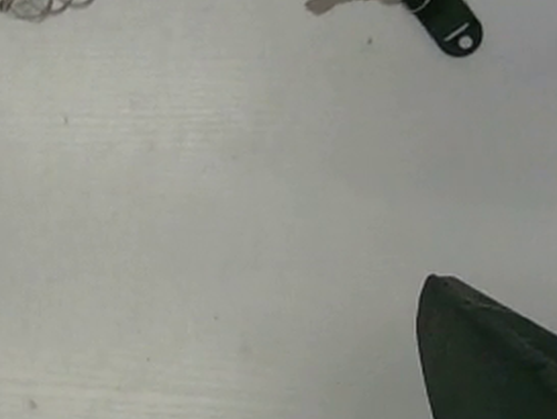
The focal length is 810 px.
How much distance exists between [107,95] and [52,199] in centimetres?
5.8

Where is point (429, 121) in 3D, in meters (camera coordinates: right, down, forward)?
(0.070, -0.041, 0.381)

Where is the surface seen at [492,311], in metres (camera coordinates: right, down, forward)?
(0.031, 0.015, 0.119)

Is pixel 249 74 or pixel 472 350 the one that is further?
pixel 249 74

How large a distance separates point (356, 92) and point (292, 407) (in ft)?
0.499

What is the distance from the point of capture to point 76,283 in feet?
1.284

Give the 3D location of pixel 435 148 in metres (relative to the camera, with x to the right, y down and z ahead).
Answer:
(0.073, -0.029, 0.381)

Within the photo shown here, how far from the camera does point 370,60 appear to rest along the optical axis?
1.254 ft

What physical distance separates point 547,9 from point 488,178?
8.3cm

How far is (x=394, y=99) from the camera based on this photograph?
382 mm

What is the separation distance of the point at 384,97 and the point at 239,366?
145mm

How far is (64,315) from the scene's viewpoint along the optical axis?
392mm

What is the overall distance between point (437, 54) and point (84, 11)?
0.172m

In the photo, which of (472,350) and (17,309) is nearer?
(472,350)

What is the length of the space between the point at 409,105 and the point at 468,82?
1.14 inches

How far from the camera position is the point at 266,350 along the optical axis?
387mm

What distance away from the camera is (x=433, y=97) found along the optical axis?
1.250 feet

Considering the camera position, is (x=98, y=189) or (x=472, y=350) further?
(x=98, y=189)

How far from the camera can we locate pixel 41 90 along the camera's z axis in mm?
391

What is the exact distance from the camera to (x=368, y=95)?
38.2cm

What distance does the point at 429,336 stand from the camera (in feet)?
0.463
